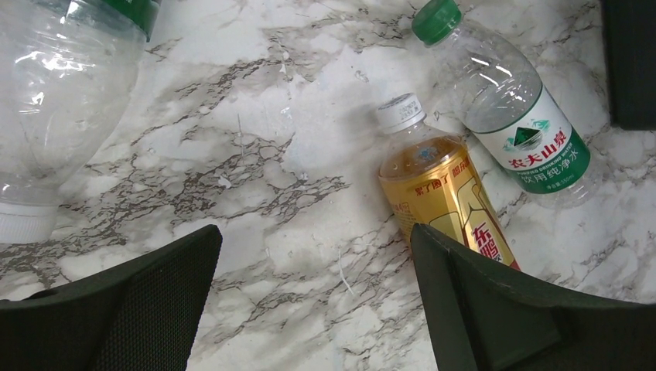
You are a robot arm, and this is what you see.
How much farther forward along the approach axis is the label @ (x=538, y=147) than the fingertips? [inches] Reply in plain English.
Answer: For the fingertips to be even with the label @ (x=538, y=147), the arm must advance 4.4in.
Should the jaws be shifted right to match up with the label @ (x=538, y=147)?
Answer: yes
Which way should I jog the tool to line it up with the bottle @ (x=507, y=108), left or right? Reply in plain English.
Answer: Relative to the gripper, the bottle @ (x=507, y=108) is on the right.
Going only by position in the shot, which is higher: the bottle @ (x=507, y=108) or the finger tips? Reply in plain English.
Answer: In the shot, the bottle @ (x=507, y=108) appears higher than the finger tips.
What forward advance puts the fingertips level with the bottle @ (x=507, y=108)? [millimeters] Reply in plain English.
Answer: The bottle @ (x=507, y=108) lies ahead of the gripper tips, along the gripper axis, by 127mm.
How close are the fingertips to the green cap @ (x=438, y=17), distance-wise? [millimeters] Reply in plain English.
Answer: The green cap @ (x=438, y=17) sits 174mm from the gripper's fingertips.
